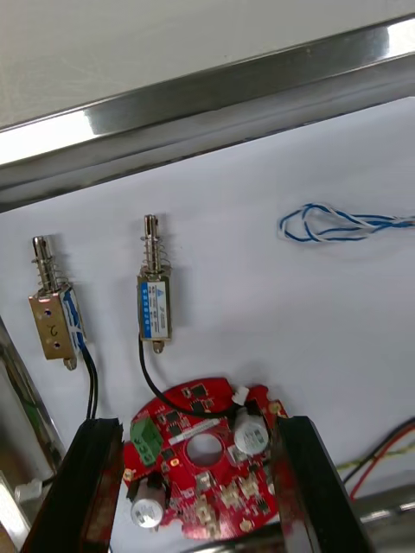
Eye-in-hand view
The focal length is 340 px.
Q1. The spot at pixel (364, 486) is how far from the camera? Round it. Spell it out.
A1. twenty centimetres

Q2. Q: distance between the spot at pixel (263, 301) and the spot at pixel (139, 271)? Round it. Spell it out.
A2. six centimetres

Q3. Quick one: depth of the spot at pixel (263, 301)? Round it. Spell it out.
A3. sixteen centimetres

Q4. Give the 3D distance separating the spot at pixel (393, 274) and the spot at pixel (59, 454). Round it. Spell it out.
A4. nineteen centimetres

